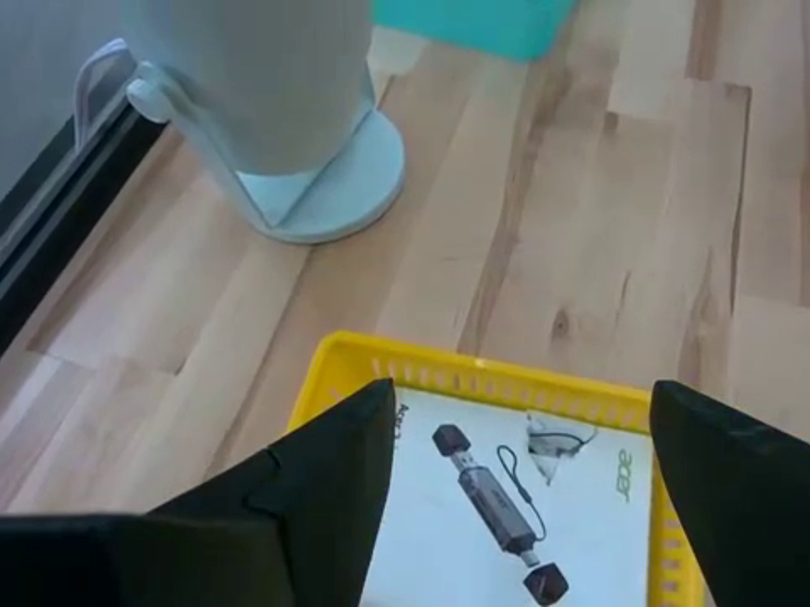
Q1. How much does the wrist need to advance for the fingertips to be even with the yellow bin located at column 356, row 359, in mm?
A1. 106 mm.

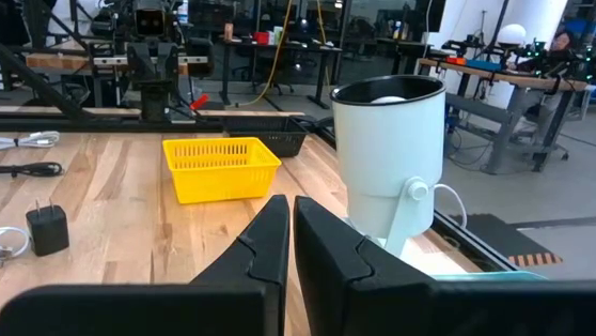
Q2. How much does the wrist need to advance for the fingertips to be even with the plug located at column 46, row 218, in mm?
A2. 204 mm.

